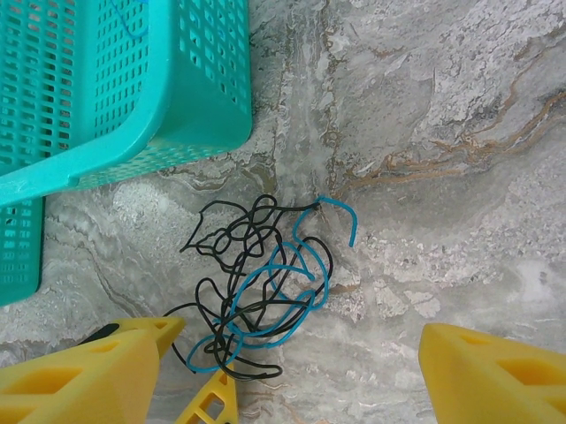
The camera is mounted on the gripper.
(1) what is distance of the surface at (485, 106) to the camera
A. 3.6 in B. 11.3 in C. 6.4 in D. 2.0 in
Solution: C. 6.4 in
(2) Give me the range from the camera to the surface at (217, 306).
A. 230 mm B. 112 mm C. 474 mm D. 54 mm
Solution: A. 230 mm
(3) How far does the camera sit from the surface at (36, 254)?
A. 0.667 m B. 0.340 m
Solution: B. 0.340 m
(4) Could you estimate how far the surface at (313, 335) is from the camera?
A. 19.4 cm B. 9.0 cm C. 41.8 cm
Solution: A. 19.4 cm
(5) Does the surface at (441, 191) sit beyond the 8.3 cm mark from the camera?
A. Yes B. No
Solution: A. Yes
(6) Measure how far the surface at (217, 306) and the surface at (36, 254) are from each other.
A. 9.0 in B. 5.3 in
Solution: A. 9.0 in
